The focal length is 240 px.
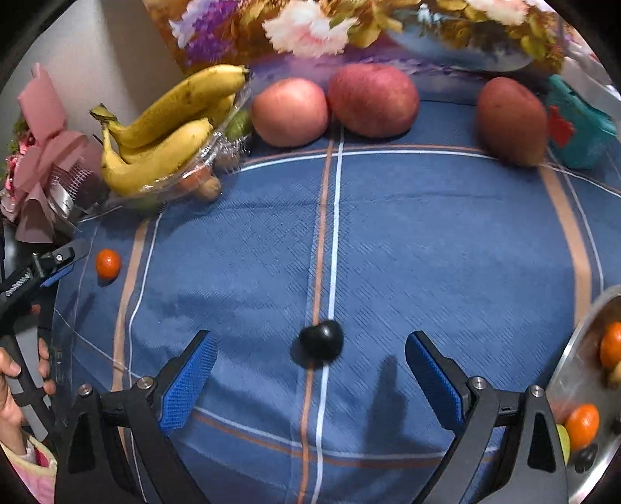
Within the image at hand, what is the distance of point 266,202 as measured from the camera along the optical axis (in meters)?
0.189

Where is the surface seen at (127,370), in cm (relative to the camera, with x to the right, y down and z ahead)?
(-19.3, 11.0, 18.0)

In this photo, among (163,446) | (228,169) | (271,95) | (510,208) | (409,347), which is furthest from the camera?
(228,169)

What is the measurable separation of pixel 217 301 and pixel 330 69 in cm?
24.3

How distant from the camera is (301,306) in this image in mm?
153

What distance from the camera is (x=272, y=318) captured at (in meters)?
0.156

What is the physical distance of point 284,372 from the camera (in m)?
0.142

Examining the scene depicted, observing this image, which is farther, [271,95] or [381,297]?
[271,95]

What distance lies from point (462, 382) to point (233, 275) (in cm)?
16.2

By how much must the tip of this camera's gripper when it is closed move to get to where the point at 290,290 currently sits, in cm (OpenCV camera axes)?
(-1.4, -2.1, 2.9)

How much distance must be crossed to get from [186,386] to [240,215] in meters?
0.148

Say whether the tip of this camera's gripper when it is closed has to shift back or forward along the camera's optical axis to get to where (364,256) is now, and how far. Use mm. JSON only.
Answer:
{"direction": "forward", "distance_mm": 22}

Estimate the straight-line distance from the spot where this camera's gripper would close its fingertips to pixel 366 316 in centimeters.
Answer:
3.5

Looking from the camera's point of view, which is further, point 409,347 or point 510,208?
point 510,208

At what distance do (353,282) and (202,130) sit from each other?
0.175m

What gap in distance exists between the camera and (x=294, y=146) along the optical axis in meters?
0.202

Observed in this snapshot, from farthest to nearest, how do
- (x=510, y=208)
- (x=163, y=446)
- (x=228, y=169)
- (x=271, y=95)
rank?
(x=228, y=169) → (x=271, y=95) → (x=510, y=208) → (x=163, y=446)

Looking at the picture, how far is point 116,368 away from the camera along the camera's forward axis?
186 millimetres

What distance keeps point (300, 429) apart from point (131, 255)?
26.2cm

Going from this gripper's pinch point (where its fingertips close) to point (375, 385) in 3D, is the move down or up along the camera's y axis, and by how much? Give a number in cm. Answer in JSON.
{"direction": "down", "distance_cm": 3.4}

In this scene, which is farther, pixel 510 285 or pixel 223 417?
pixel 223 417

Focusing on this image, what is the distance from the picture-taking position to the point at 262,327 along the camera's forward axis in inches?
6.13

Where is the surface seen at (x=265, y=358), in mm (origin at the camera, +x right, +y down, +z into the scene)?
(-29, 61, 148)

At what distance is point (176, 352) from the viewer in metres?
0.168

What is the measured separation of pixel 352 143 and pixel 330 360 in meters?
0.173

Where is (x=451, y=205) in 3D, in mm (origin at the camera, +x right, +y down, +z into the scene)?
(101, -43, 143)

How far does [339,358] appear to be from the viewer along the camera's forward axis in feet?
0.446
